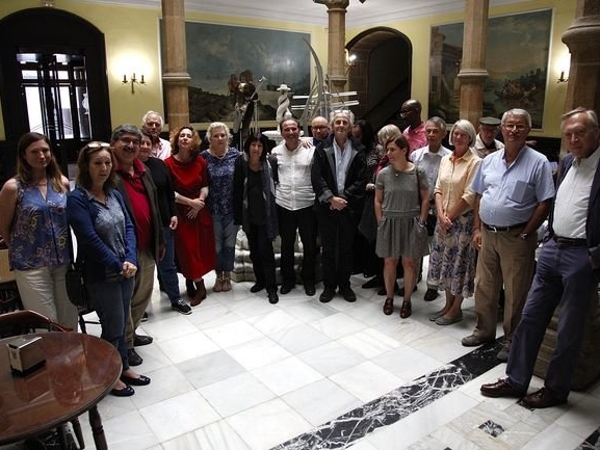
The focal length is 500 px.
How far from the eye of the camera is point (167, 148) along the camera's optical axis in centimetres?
490

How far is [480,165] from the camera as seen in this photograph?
3.59 meters

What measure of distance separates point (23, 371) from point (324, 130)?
11.3 ft

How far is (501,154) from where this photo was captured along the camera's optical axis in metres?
3.41

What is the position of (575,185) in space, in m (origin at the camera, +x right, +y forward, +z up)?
(1.56, 2.83, 0.22)

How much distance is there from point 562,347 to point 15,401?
282cm

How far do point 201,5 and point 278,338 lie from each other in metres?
9.59

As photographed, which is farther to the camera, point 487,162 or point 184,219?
point 184,219

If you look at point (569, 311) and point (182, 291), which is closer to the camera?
point (569, 311)

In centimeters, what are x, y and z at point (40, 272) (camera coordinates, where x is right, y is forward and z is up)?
(-153, 294, -28)

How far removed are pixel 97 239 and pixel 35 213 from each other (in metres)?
0.40

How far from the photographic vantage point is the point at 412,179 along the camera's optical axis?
4132 millimetres

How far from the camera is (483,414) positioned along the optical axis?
2985mm

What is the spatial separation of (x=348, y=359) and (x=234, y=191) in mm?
1910

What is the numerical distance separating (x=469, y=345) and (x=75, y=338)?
284 cm

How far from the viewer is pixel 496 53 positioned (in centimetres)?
1046

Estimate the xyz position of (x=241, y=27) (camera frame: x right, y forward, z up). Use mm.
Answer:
(-1404, 12017, 4763)

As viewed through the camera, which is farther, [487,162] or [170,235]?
[170,235]

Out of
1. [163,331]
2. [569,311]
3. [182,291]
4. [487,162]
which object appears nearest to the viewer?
[569,311]

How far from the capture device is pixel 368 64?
14873 millimetres

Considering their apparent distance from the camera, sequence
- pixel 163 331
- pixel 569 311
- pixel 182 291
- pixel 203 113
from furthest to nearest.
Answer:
1. pixel 203 113
2. pixel 182 291
3. pixel 163 331
4. pixel 569 311

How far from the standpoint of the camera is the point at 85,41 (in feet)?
33.0

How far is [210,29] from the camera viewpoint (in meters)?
11.5
